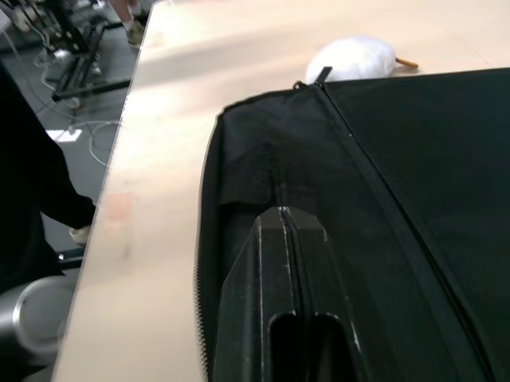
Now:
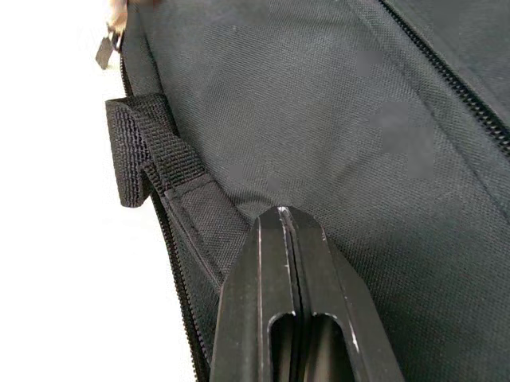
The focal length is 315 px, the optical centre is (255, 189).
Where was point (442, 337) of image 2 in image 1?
out of view
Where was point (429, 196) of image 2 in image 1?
out of view
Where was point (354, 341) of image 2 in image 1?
on the gripper
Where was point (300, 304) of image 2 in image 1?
on the gripper
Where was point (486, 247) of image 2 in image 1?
out of view
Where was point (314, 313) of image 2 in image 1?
on the gripper
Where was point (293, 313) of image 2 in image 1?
on the gripper
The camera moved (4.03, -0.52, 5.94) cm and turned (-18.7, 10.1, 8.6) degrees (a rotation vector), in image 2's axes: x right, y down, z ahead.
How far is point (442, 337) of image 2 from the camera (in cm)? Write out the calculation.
In image 1: out of view, so can't triangulate
Estimated depth ≈ 7.6 cm
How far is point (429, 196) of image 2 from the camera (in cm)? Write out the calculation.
In image 1: out of view, so can't triangulate
Estimated depth ≈ 8.3 cm
